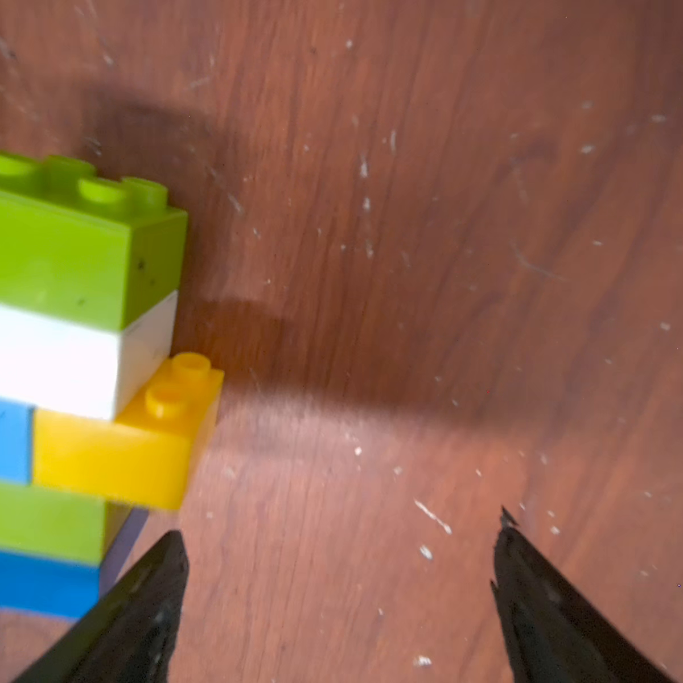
- If you want to line up with the yellow brick at <128, 461>, is it a left or a right move? Use a full sentence.
- To line up with the yellow brick at <128, 461>, the gripper must shift left.
- Horizontal and vertical move so the jaws point at the white brick at <45, 361>? Use a full sentence.
- Centering the claw on the white brick at <45, 361> means moving it 6.0cm to the left and 5.1cm up.
- How big is the gap between the gripper tips and the lime green brick at <18, 518>? Use a full sentence.
- The distance separating the lime green brick at <18, 518> from the fingertips is 7.7cm.
- At what distance from the camera does the yellow brick at <128, 461> appear? Use a full sentence.
- The yellow brick at <128, 461> lies at roughly 8.2cm from the camera.
